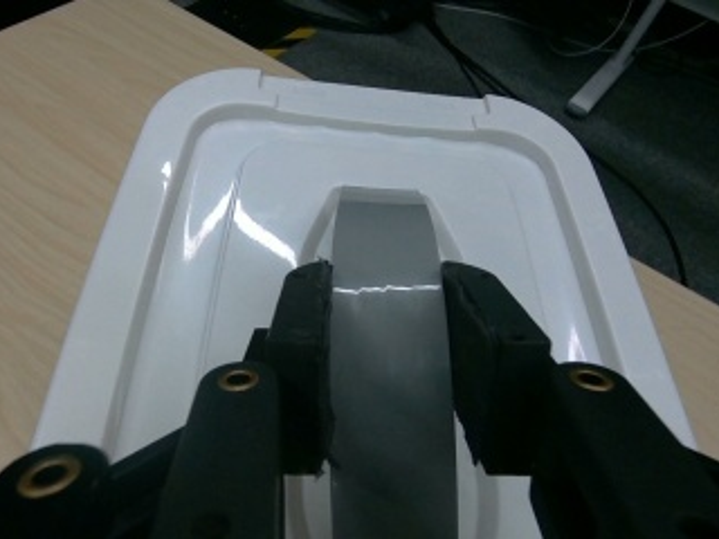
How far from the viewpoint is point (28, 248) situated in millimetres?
306

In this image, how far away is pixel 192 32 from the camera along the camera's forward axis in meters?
0.45

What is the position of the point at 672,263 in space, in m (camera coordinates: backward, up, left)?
(-1.262, 0.014, -0.799)

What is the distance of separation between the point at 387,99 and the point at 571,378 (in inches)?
6.16

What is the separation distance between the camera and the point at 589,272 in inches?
6.58

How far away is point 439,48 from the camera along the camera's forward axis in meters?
1.64

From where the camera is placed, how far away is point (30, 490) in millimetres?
54

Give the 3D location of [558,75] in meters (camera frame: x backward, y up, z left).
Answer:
(-1.656, 0.655, -0.669)

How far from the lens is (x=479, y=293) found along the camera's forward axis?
0.09 metres

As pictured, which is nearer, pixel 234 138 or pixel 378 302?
pixel 378 302

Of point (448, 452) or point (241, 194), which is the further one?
point (241, 194)

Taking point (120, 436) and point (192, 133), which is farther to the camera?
point (192, 133)

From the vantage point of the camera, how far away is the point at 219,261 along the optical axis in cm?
15.8

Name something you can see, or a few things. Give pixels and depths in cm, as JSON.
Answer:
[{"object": "lid", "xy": [207, 225], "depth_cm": 16.5}, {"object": "raised grey handle", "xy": [385, 326], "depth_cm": 9.4}]

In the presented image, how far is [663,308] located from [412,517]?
13.62 inches

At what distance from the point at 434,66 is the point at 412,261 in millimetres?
1629

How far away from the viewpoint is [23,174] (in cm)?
33.6
